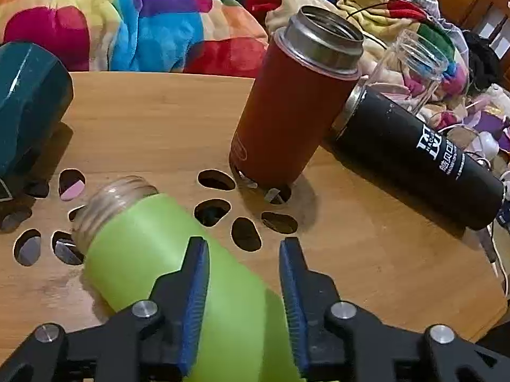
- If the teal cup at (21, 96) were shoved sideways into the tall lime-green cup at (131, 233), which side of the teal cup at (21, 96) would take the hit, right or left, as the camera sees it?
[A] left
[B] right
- [B] right
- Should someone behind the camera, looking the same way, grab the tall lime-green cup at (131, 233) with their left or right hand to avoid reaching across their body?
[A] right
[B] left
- [B] left
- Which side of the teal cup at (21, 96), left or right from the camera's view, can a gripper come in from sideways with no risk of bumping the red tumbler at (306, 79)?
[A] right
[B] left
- [B] left
